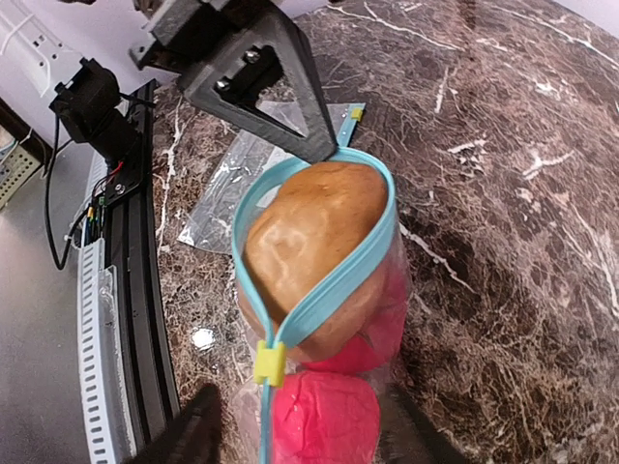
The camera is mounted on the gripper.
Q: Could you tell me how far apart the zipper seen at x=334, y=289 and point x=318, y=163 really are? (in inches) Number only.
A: 2.5
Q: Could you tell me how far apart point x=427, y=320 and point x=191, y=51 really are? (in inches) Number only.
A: 8.5
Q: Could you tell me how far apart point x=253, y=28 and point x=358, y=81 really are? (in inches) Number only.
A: 9.9
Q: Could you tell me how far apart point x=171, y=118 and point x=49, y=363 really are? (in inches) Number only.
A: 14.8
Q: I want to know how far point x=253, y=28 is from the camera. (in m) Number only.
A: 0.137
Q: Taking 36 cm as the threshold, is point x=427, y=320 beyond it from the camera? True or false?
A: False
